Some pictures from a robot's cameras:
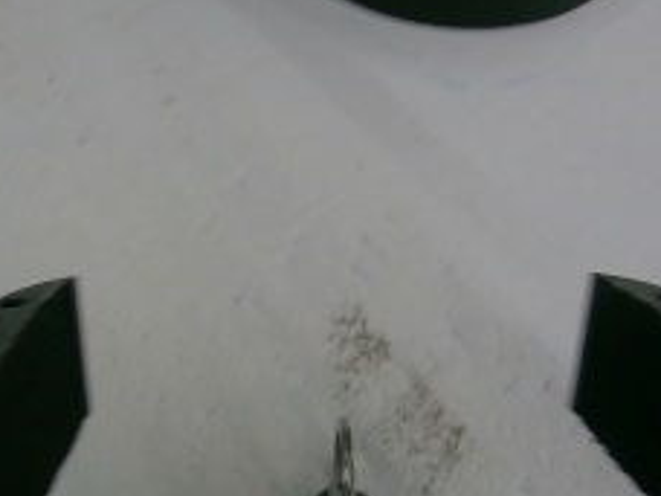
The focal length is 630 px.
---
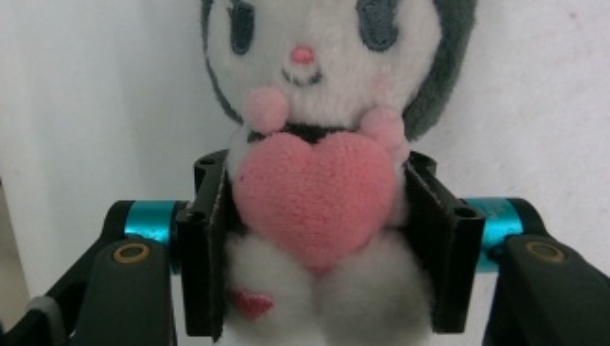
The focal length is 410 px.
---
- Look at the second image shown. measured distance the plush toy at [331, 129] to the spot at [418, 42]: 0.9in
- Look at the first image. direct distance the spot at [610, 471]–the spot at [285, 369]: 3.4in
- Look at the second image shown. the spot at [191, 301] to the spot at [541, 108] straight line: 4.7in
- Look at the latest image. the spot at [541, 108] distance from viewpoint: 5.2in
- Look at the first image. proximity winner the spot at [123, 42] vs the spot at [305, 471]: the spot at [305, 471]
